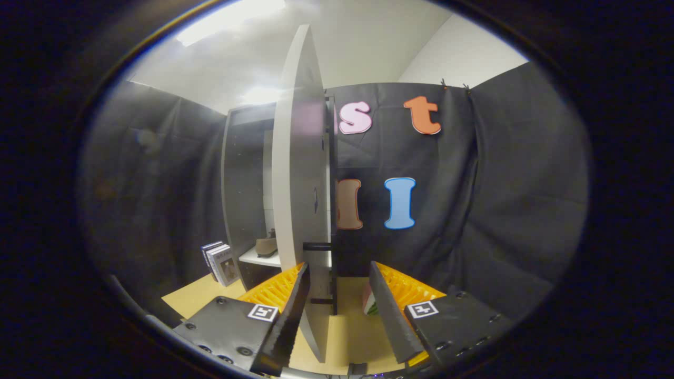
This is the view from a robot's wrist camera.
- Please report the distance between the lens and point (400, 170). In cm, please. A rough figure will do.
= 89
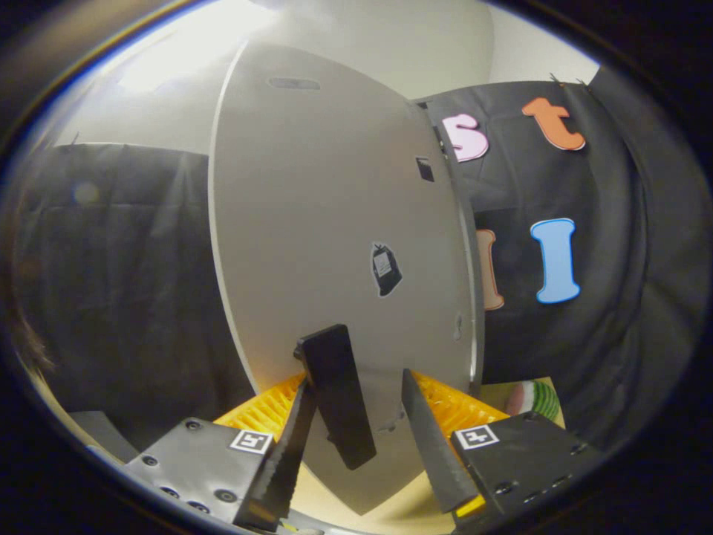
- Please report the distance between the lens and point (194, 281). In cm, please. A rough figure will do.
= 80
